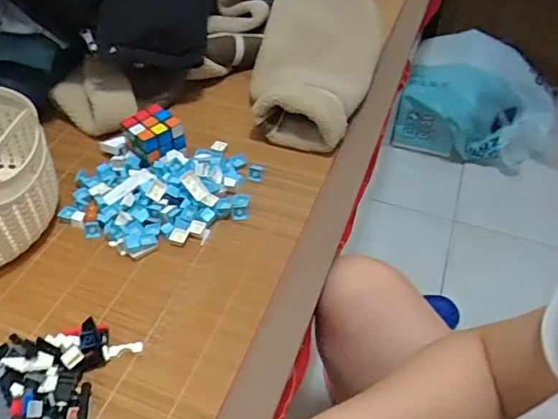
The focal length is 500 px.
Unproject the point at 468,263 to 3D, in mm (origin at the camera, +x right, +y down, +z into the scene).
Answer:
(461, 131, 1227)

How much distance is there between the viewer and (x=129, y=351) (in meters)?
0.489

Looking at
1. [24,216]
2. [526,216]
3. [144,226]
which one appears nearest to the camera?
[24,216]

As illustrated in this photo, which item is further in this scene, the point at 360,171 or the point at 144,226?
the point at 360,171

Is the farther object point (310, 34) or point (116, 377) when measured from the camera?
point (310, 34)

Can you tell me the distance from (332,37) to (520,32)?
82.8 cm

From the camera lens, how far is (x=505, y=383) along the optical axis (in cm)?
36.6

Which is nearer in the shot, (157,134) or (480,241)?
(157,134)

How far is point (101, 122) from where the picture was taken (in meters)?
0.719

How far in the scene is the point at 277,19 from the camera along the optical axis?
0.855 meters

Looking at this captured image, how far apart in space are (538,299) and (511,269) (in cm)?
8.8

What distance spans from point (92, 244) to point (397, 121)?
989mm

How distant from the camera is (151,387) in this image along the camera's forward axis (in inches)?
18.45

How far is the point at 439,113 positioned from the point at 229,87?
69.1 cm

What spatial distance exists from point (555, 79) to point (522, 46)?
209mm

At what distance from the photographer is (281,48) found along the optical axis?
0.836 meters

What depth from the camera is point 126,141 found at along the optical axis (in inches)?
26.50

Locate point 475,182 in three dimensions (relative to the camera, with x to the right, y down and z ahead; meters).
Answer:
(0.528, -0.072, 1.350)

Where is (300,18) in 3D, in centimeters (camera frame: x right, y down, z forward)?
(3.7, -33.4, 86.8)

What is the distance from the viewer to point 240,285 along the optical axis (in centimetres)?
54.7

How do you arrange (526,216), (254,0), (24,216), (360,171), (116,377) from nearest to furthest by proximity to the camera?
(116,377)
(24,216)
(254,0)
(360,171)
(526,216)

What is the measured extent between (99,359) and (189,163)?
272 millimetres

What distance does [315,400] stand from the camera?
2.956ft
